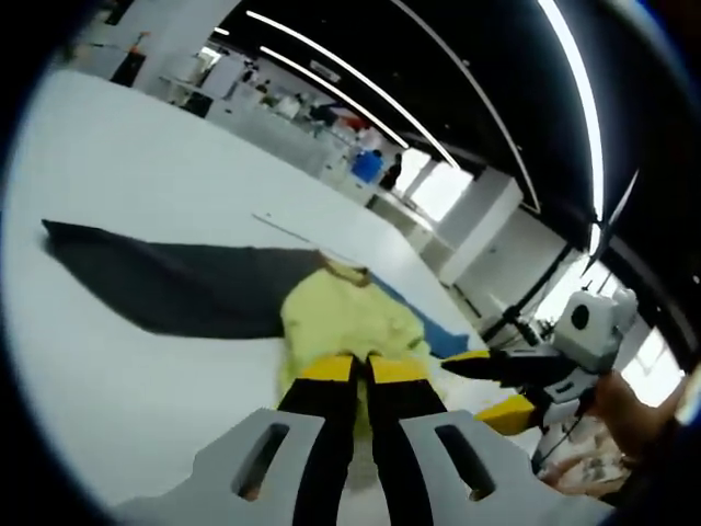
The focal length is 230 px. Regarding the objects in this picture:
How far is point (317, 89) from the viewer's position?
16.459 ft

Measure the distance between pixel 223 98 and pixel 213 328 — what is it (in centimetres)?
232.0

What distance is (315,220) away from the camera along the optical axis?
567 millimetres

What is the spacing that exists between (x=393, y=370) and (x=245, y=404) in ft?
0.43

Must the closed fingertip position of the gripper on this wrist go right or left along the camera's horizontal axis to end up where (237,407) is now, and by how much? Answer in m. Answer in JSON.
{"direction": "left", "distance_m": 0.093}

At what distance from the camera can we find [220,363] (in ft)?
0.51

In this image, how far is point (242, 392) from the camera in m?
0.15

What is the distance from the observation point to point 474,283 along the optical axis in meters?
4.55

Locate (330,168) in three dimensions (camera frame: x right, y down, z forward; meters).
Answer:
(-0.304, -0.897, 2.212)

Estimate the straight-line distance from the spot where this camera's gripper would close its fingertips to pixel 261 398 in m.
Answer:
0.11

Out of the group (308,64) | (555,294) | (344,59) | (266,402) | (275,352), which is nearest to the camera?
(266,402)

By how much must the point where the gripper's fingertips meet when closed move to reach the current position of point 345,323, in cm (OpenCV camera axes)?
(-1.8, 3.9, 18.2)

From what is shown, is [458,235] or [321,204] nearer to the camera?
[321,204]

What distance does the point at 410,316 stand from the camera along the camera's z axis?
0.43 m

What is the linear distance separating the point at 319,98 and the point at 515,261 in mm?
6256

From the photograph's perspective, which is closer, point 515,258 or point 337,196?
point 337,196

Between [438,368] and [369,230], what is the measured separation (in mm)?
571

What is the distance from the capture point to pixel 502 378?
0.17 m

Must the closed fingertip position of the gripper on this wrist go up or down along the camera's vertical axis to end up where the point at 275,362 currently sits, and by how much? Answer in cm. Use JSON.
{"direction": "down", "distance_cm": 4.9}

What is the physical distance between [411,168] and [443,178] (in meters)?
0.99

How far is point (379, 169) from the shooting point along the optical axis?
102.47 inches

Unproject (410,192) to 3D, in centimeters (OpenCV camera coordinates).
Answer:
(132.2, -172.9, 593.1)

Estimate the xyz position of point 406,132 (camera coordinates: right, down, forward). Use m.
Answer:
(1.314, -3.542, 5.820)

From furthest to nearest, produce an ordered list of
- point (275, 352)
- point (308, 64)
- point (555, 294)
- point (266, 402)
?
point (308, 64)
point (555, 294)
point (275, 352)
point (266, 402)

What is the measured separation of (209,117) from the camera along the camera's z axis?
4.991 feet

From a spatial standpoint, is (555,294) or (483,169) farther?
(483,169)

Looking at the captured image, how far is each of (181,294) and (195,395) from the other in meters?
0.10
